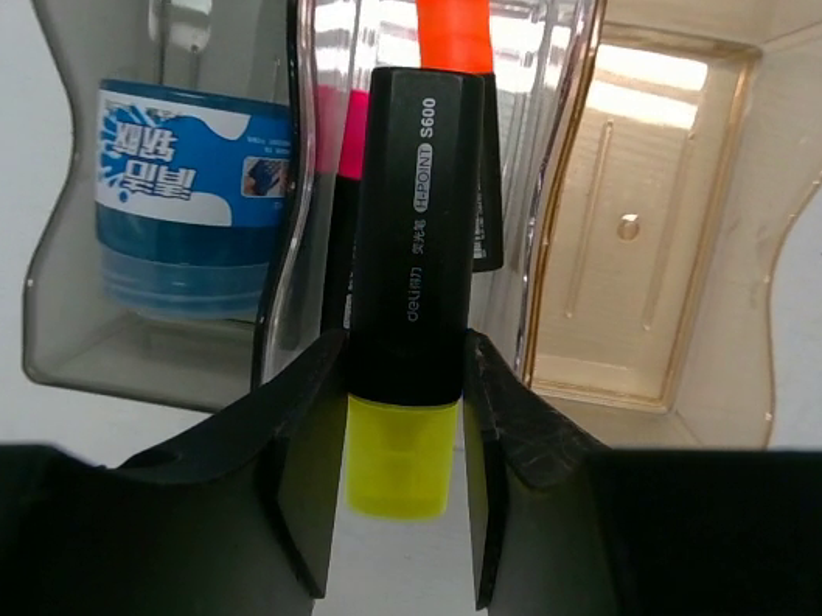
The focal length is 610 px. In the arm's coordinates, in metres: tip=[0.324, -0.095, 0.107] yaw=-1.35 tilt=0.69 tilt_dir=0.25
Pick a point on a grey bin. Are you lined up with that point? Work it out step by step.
Grey bin: at (80, 349)
Spot straight below the gripper: (406, 345)
Offset right in the picture ≈ -0.117 m
Offset up in the picture ≈ -0.020 m
Picture right, in the arm's axes = (cos(yaw), sin(yaw)) = (cos(-1.35), sin(-1.35)) = (0.219, -0.976)
Picture up, in the arm's axes = (-sin(yaw), cos(yaw)) = (0.976, 0.219)
Move = offset right × picture right + offset up × picture up = -0.117 × (0.219, -0.976) + (-0.020) × (0.976, 0.219) = (-0.045, 0.110) m
New position = tip + move = (0.324, -0.095) + (-0.045, 0.110) = (0.279, 0.015) m
Length of the move = √((-0.045)² + 0.110²) = 0.119 m
Lined up (within 0.02 m)? 0.119 ≥ 0.02, so no
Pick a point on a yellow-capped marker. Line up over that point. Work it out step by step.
Yellow-capped marker: at (411, 255)
Spot straight below the gripper: (406, 345)
Offset right in the picture ≈ 0.002 m
Offset up in the picture ≈ 0.024 m
Picture right, in the arm's axes = (cos(yaw), sin(yaw)) = (cos(-1.35), sin(-1.35)) = (0.219, -0.976)
Picture up, in the arm's axes = (-sin(yaw), cos(yaw)) = (0.976, 0.219)
Move = offset right × picture right + offset up × picture up = 0.002 × (0.219, -0.976) + 0.024 × (0.976, 0.219) = (0.024, 0.003) m
New position = tip + move = (0.324, -0.095) + (0.024, 0.003) = (0.348, -0.092) m
Length of the move = √(0.024² + 0.003²) = 0.024 m
Lined up before moving (within 0.02 m)? 0.024 ≥ 0.02, so no
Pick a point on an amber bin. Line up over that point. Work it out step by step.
Amber bin: at (673, 209)
Spot straight below the gripper: (406, 345)
Offset right in the picture ≈ 0.100 m
Offset up in the picture ≈ 0.025 m
Picture right, in the arm's axes = (cos(yaw), sin(yaw)) = (cos(-1.35), sin(-1.35)) = (0.219, -0.976)
Picture up, in the arm's axes = (-sin(yaw), cos(yaw)) = (0.976, 0.219)
Move = offset right × picture right + offset up × picture up = 0.100 × (0.219, -0.976) + 0.025 × (0.976, 0.219) = (0.046, -0.092) m
New position = tip + move = (0.324, -0.095) + (0.046, -0.092) = (0.370, -0.187) m
Length of the move = √(0.046² + (-0.092)²) = 0.103 m
Lined up before moving (within 0.02 m)? 0.103 ≥ 0.02, so no
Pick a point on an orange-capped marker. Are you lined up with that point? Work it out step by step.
Orange-capped marker: at (454, 28)
Spot straight below the gripper: (406, 345)
Offset right in the picture ≈ 0.013 m
Offset up in the picture ≈ 0.089 m
Picture right, in the arm's axes = (cos(yaw), sin(yaw)) = (cos(-1.35), sin(-1.35)) = (0.219, -0.976)
Picture up, in the arm's axes = (-sin(yaw), cos(yaw)) = (0.976, 0.219)
Move = offset right × picture right + offset up × picture up = 0.013 × (0.219, -0.976) + 0.089 × (0.976, 0.219) = (0.090, 0.007) m
New position = tip + move = (0.324, -0.095) + (0.090, 0.007) = (0.414, -0.088) m
Length of the move = √(0.090² + 0.007²) = 0.090 m
Lined up (within 0.02 m)? 0.090 ≥ 0.02, so no
